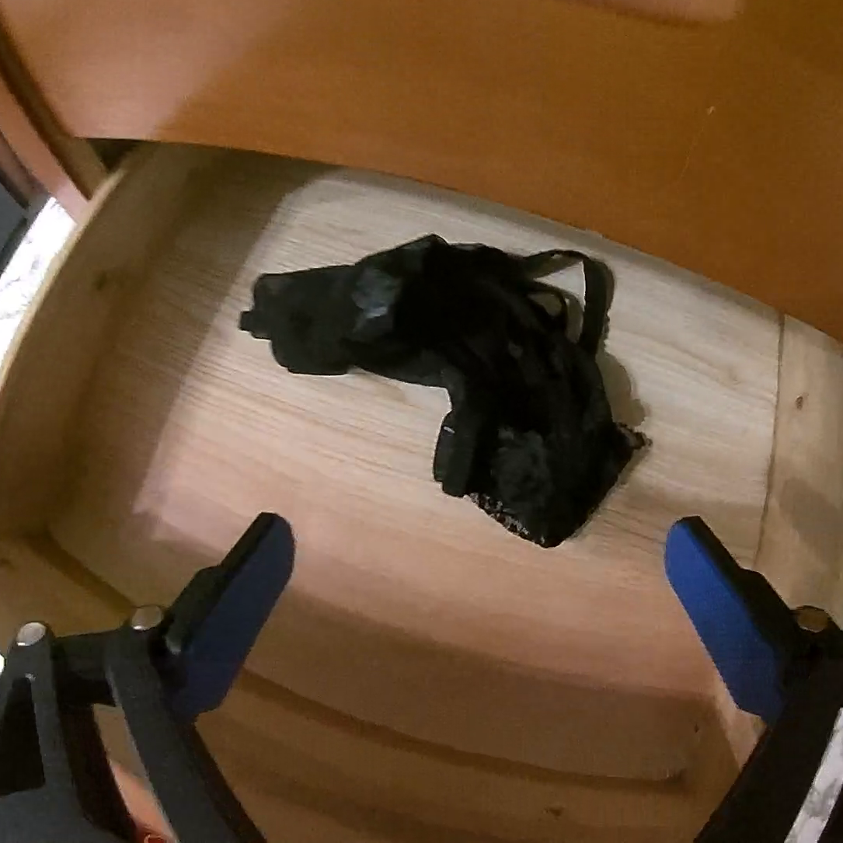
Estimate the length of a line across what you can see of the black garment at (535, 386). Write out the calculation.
Actual span ≈ 13.4 cm
Edges: (368, 256), (628, 459)
Apparent span = √((628 - 368)² + (459 - 256)²) = 330 px
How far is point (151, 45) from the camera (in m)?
0.09
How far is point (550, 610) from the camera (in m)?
0.18
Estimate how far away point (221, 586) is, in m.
0.07
